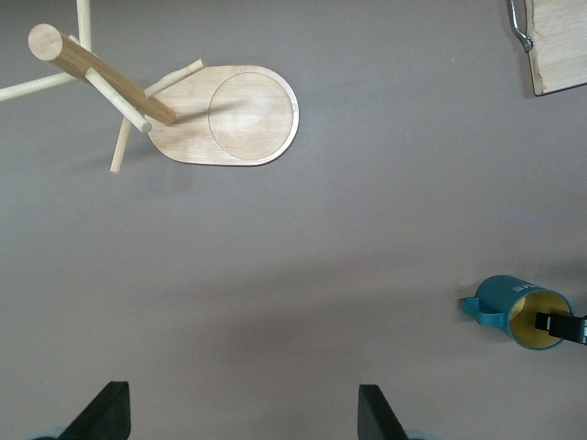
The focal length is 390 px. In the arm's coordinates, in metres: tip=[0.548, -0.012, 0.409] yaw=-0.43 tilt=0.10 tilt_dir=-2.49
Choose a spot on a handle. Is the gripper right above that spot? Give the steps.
Handle: pixel (490, 319)
Going straight down, the gripper lands at: (275, 237)
Offset right in the picture ~ 0.279 m
Offset up in the picture ~ -0.099 m
Picture right, in the arm's axes = (cos(yaw), sin(yaw)) = (cos(-0.43), sin(-0.43)) = (0.909, -0.417)
Picture up, in the arm's axes = (-sin(yaw), cos(yaw)) = (0.417, 0.909)
Move = offset right * picture right + offset up * picture up = 0.279 * (0.909, -0.417) + (-0.099) * (0.417, 0.909) = (0.212, -0.206) m
Target = tip + move = (0.548, -0.012) + (0.212, -0.206) = (0.760, -0.218) m
Length of the move = sqrt(0.212**2 + (-0.206)**2) = 0.296 m
Lined up (within 0.02 m)? 0.296 >= 0.02, so no
